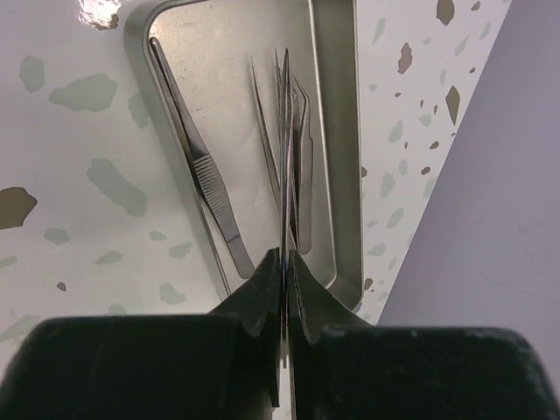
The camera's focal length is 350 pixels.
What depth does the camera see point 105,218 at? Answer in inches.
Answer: Maybe 5.9 in.
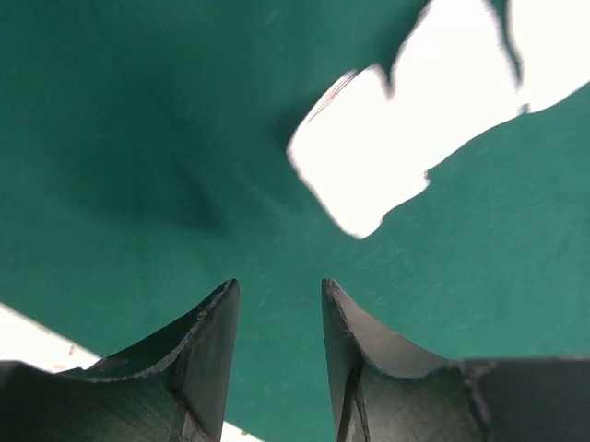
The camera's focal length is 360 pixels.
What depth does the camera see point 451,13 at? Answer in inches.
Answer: Maybe 5.1 in.
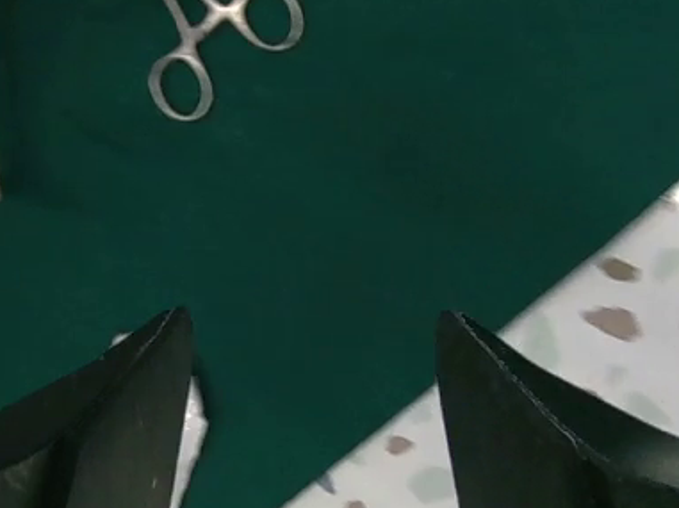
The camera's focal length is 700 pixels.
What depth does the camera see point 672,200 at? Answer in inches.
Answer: Maybe 10.2 in.
